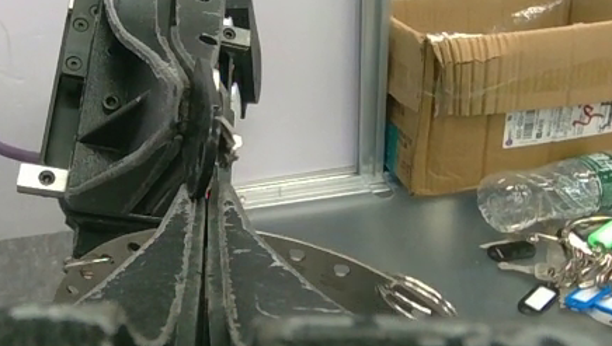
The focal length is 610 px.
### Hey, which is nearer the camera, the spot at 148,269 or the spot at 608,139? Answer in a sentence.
Of the spot at 148,269 and the spot at 608,139, the one in front from the camera's view is the spot at 148,269.

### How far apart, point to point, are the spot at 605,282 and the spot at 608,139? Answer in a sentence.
The direct distance between the spot at 605,282 and the spot at 608,139 works out to 18.8 centimetres.

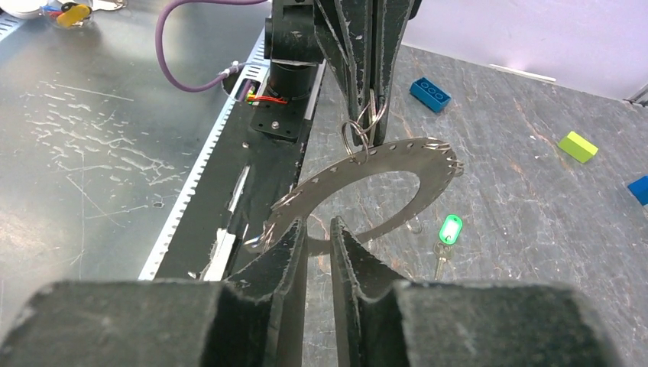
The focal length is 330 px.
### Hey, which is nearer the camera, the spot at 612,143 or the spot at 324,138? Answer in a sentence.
Of the spot at 612,143 and the spot at 324,138, the one in front from the camera's view is the spot at 324,138.

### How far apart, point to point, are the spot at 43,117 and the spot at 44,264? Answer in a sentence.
The direct distance between the spot at 43,117 and the spot at 44,264 works out to 20.6 centimetres.

